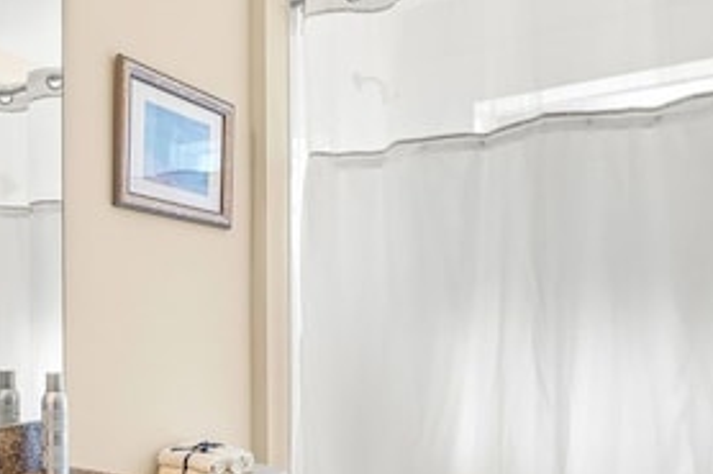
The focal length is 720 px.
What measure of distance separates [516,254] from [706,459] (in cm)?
65

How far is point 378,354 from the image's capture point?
6.82ft

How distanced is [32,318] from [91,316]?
0.57 ft

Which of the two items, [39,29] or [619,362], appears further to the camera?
[619,362]

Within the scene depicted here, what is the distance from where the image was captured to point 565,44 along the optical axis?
6.48ft

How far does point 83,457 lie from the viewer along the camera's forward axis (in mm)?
1525

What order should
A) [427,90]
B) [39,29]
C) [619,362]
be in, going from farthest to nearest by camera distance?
1. [427,90]
2. [619,362]
3. [39,29]

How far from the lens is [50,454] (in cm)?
130

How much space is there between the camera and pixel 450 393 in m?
1.99

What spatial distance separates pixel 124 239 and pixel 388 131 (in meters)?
0.85

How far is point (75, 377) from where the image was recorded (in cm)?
153

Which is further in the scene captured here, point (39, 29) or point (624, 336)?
point (624, 336)

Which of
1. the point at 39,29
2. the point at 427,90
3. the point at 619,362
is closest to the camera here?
the point at 39,29

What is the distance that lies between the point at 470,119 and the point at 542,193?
0.30 metres

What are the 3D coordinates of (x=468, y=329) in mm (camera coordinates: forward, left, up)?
(1986, -296, -260)

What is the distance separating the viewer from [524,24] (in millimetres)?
2022

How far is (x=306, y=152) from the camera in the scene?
230 centimetres

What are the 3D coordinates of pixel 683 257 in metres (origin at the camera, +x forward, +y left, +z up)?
(1.78, -0.75, -0.06)

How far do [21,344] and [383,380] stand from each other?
103 centimetres

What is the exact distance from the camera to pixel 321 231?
2209 millimetres

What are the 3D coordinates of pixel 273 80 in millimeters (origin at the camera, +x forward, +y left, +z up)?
(2283, 266, 466)

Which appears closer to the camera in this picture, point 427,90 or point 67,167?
point 67,167

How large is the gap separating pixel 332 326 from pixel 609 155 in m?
0.86
